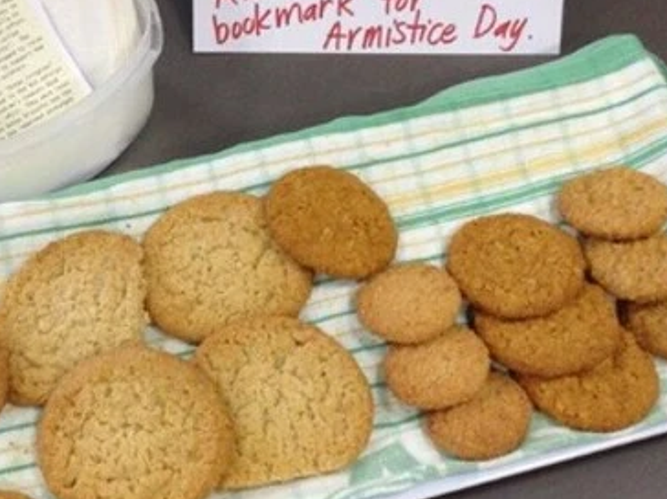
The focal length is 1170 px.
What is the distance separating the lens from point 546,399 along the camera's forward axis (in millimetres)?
704

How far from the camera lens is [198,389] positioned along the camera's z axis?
2.23ft

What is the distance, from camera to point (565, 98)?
84 cm

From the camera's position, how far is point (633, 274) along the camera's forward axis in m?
0.74

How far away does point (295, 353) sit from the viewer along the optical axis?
708 mm

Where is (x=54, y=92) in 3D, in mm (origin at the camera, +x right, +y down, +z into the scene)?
(-186, -104, 769)

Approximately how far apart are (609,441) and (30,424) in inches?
13.8

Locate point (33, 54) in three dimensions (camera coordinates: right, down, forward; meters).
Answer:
(-0.19, -0.13, 0.75)

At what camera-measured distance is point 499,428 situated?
0.69 metres

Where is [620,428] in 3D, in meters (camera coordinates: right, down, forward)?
(0.17, 0.11, 0.70)

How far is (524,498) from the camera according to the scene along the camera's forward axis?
707mm

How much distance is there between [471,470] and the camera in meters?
0.69

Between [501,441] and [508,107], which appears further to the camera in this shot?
[508,107]

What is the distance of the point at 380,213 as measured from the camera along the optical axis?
764 millimetres

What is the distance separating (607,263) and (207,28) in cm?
35

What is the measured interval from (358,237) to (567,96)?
20 cm

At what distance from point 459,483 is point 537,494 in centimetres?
5

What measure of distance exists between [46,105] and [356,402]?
29cm

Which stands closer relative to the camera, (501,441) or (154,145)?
(501,441)

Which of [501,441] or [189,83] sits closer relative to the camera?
[501,441]

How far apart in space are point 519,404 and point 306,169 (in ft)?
0.69
